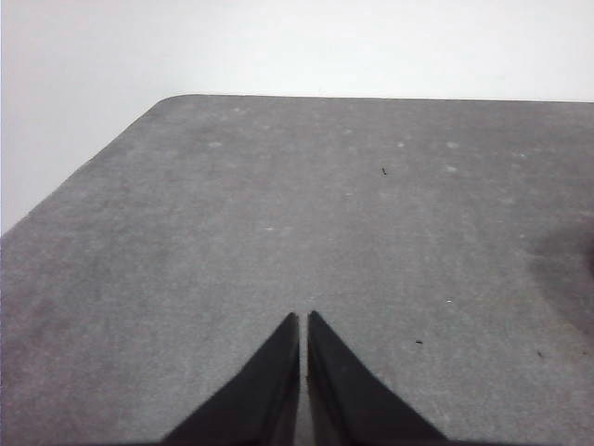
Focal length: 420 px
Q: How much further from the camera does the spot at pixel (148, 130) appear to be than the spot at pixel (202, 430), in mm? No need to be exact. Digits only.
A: 500
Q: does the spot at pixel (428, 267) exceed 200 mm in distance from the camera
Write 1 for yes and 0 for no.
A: 1
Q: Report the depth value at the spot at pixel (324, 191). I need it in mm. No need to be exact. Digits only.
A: 430
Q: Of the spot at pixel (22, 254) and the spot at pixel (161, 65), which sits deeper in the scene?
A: spot at pixel (161, 65)
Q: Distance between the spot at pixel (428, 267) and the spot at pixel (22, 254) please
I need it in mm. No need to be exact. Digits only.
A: 323
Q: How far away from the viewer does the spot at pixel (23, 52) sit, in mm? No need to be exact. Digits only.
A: 662
